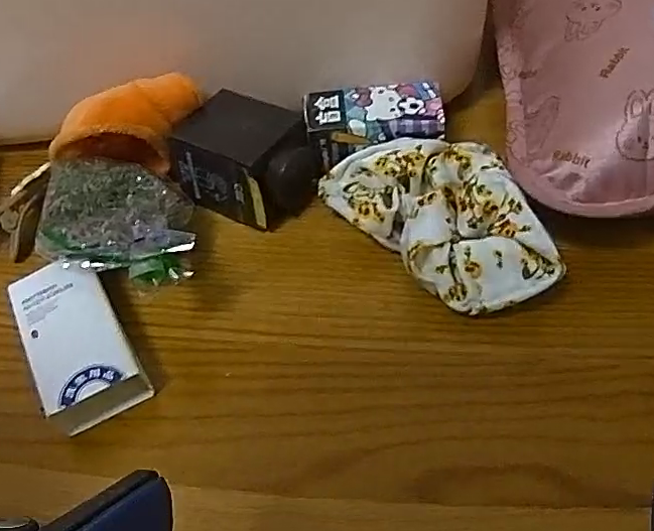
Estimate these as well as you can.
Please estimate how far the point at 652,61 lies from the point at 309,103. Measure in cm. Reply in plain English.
The 3D distance between the point at 652,61 and the point at 309,103 comes to 12.7 cm.
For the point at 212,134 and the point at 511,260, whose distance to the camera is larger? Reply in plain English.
Of the two, the point at 212,134 and the point at 511,260, the farther is the point at 212,134.
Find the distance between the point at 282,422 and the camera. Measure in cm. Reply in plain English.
In camera coordinates, the point at 282,422 has a depth of 22.1 cm.
